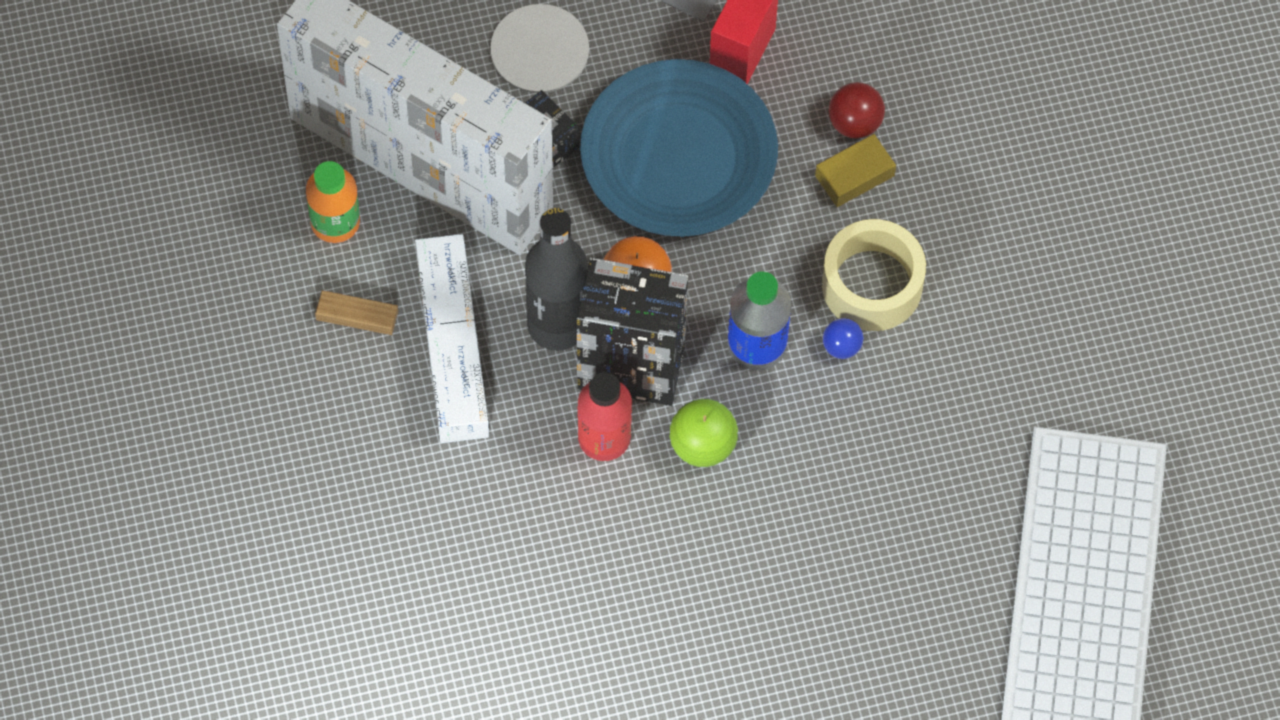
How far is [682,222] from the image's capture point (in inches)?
164.88

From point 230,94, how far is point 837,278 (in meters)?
0.651

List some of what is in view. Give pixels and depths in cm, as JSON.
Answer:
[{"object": "ball", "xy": [843, 338], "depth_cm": 411.3}, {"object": "box", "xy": [451, 338], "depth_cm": 410.6}]

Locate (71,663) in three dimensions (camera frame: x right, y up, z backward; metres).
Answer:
(-0.543, -0.290, -4.010)

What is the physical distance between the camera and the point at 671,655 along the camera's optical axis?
13.187 ft

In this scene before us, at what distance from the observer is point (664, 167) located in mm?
4224

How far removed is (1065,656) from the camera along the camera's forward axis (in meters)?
4.006

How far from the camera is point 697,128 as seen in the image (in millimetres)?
4242

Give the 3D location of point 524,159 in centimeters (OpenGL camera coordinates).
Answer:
(-11.0, 19.2, -401.4)

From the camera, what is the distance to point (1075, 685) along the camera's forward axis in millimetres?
3997

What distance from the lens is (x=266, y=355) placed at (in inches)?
163.02

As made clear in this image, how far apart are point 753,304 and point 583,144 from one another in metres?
0.290

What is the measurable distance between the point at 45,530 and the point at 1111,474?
1035mm

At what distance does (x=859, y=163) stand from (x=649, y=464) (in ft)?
1.246

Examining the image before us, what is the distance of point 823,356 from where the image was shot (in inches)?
163.26
